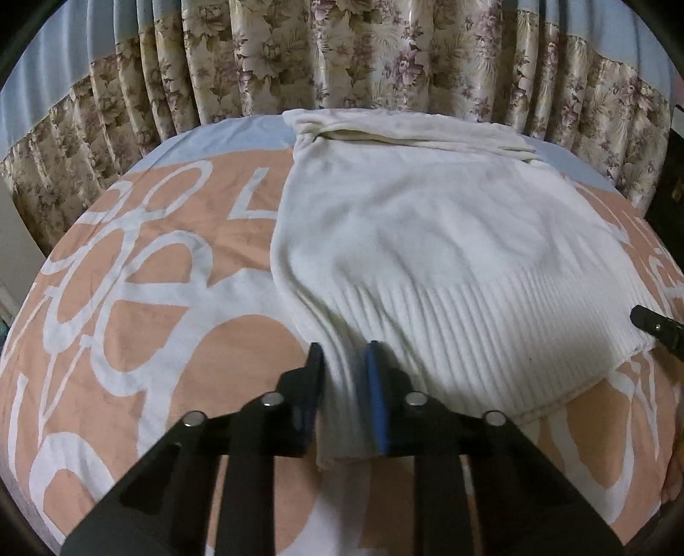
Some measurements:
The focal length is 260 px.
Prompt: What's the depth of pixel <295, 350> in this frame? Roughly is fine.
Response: Around 5 inches.

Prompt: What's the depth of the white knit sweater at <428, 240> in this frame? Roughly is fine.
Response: Around 7 inches.

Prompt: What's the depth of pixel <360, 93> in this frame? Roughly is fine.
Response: Around 25 inches.

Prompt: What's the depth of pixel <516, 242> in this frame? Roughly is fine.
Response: Around 7 inches.

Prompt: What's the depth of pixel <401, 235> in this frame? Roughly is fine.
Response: Around 7 inches.

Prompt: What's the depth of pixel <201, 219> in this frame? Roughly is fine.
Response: Around 8 inches.

